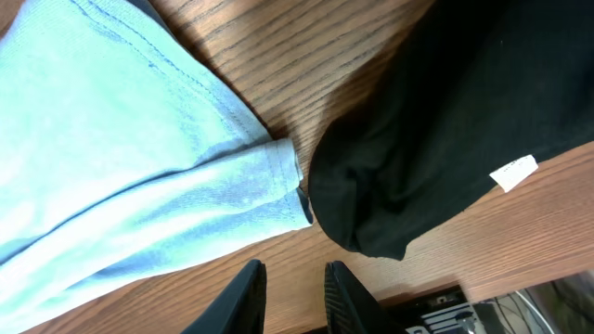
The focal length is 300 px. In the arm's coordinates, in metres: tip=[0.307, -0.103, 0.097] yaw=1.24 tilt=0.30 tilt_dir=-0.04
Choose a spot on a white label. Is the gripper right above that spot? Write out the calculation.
White label: pixel (514, 172)
Going straight down, the gripper lands at: (279, 109)
Gap right in the picture ~ 0.153 m
Gap up in the picture ~ -0.044 m
Picture right, in the arm's axes = (cos(yaw), sin(yaw)) = (cos(1.24), sin(1.24)) = (0.325, 0.946)
Picture up, in the arm's axes = (-sin(yaw), cos(yaw)) = (-0.946, 0.325)
Move = gap right * picture right + gap up * picture up = 0.153 * (0.325, 0.946) + (-0.044) * (-0.946, 0.325) = (0.091, 0.130) m
New position = tip + move = (0.307, -0.103) + (0.091, 0.130) = (0.398, 0.027) m
Distance to move = sqrt(0.091**2 + 0.130**2) = 0.159 m
Lined up (within 0.02 m)? 0.159 >= 0.02, so no
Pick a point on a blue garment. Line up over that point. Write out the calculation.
Blue garment: pixel (149, 176)
Going straight down, the gripper lands at: (279, 109)
Gap right in the picture ~ -0.085 m
Gap up in the picture ~ -0.044 m
Picture right, in the arm's axes = (cos(yaw), sin(yaw)) = (cos(1.24), sin(1.24)) = (0.325, 0.946)
Picture up, in the arm's axes = (-sin(yaw), cos(yaw)) = (-0.946, 0.325)
Move = gap right * picture right + gap up * picture up = -0.085 * (0.325, 0.946) + (-0.044) * (-0.946, 0.325) = (0.014, -0.095) m
New position = tip + move = (0.307, -0.103) + (0.014, -0.095) = (0.321, -0.198) m
Distance to move = sqrt(0.014**2 + (-0.095)**2) = 0.096 m
Lined up already (within 0.02 m)? 0.096 >= 0.02, so no
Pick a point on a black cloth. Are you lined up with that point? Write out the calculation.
Black cloth: pixel (479, 102)
Going straight down, the gripper lands at: (279, 109)
Gap right in the picture ~ 0.080 m
Gap up in the picture ~ 0.028 m
Picture right, in the arm's axes = (cos(yaw), sin(yaw)) = (cos(1.24), sin(1.24)) = (0.325, 0.946)
Picture up, in the arm's axes = (-sin(yaw), cos(yaw)) = (-0.946, 0.325)
Move = gap right * picture right + gap up * picture up = 0.080 * (0.325, 0.946) + 0.028 * (-0.946, 0.325) = (0.000, 0.085) m
New position = tip + move = (0.307, -0.103) + (0.000, 0.085) = (0.307, -0.018) m
Distance to move = sqrt(0.000**2 + 0.085**2) = 0.085 m
Lined up (within 0.02 m)? 0.085 >= 0.02, so no
